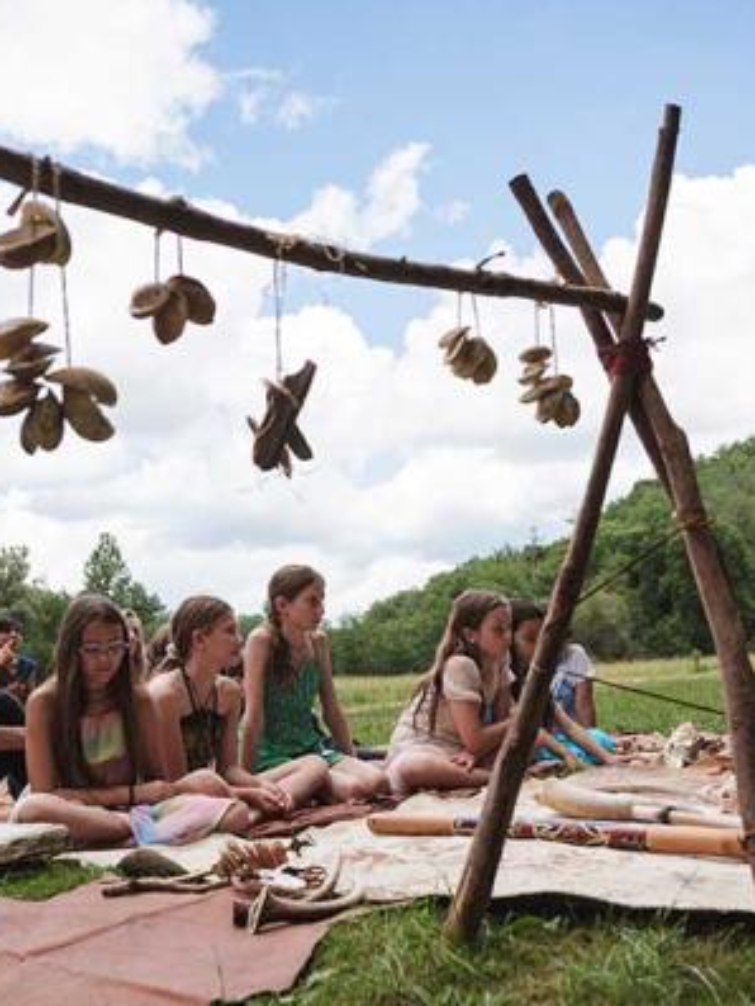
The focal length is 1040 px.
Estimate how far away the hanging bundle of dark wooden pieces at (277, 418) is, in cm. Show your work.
Edges: (293, 371), (289, 476)
True size ≈ 25.3 cm
Size in pixels = √((293 − 289)² + (476 − 371)²) = 105 px
Depth = focal length × true size / size in pixels = 1040 × 25.3 / 105 = 250.6 cm
